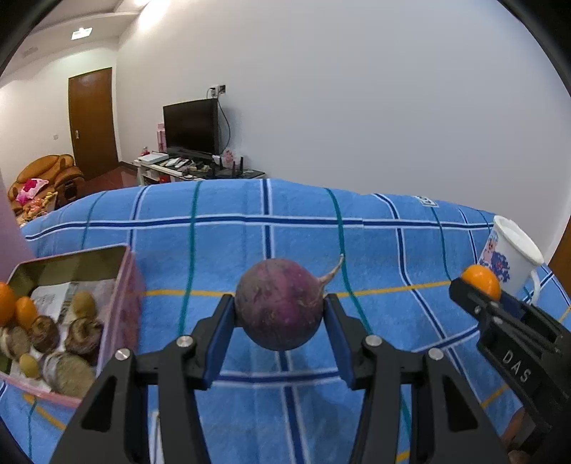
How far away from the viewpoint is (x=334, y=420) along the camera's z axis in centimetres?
10.6

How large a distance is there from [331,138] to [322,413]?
1254mm

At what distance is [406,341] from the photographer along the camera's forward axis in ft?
0.512

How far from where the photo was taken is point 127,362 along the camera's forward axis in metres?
0.056

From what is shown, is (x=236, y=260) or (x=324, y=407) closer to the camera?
(x=324, y=407)

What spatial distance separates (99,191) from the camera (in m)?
2.316

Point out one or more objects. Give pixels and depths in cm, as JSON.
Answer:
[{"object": "pink tin", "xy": [123, 296], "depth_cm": 13.4}, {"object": "blue checked cloth", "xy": [393, 250], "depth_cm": 23.0}, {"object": "purple radish", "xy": [280, 303], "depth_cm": 9.8}]

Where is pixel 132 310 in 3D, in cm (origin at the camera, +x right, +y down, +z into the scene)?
(-12.1, 5.4, 14.5)

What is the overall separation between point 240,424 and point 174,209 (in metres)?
0.214

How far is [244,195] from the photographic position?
23.4 centimetres

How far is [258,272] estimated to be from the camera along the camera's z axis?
11.0cm

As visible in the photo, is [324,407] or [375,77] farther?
[375,77]

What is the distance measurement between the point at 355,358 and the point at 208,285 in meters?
0.160

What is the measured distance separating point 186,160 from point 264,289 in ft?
6.115

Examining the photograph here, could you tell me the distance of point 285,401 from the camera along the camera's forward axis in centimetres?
11.7

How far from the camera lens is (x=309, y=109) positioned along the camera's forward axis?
1087 mm

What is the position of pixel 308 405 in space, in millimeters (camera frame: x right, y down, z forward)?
(19, 107, 115)

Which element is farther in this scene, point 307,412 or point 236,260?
point 236,260
